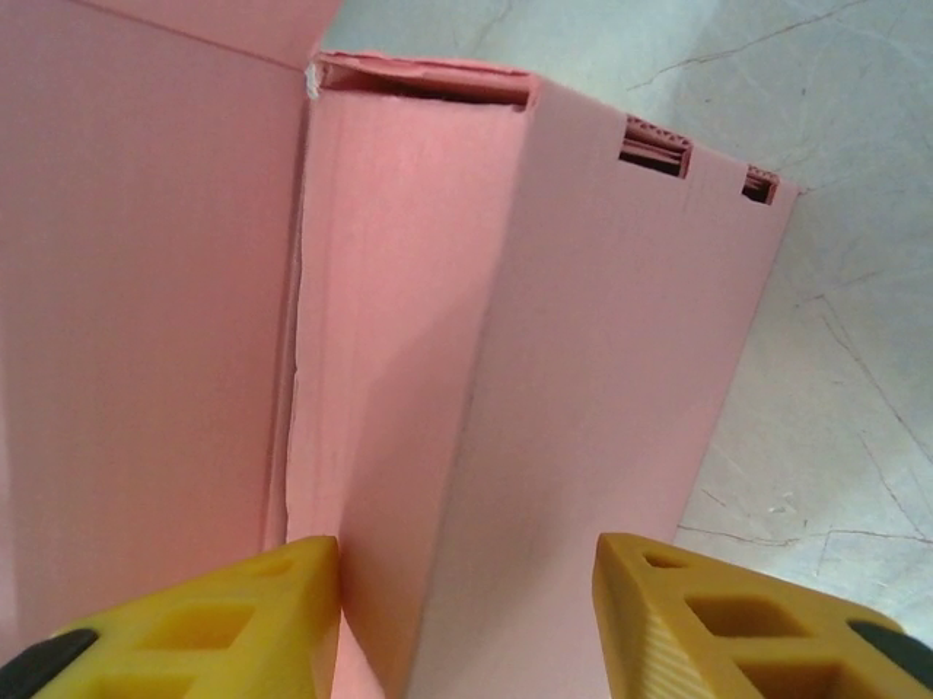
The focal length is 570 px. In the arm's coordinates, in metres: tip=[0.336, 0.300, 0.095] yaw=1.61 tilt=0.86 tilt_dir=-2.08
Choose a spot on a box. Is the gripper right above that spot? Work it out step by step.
Box: pixel (583, 364)
Spot straight below the gripper: (468, 567)
Error right in the image ≈ 0.018 m
Error up in the image ≈ 0.034 m
Image right, in the arm's axes = (cos(yaw), sin(yaw)) = (cos(1.61), sin(1.61)) = (-0.039, 0.999)
Image up, in the arm's axes = (-sin(yaw), cos(yaw)) = (-0.999, -0.039)
Move = error right * image right + error up * image up = 0.018 * (-0.039, 0.999) + 0.034 * (-0.999, -0.039) = (-0.035, 0.017) m
Target = tip + move = (0.336, 0.300) + (-0.035, 0.017) = (0.301, 0.317) m
Distance to move = sqrt((-0.035)^2 + 0.017^2) = 0.039 m
Lined up (within 0.02 m)? 0.039 >= 0.02, so no
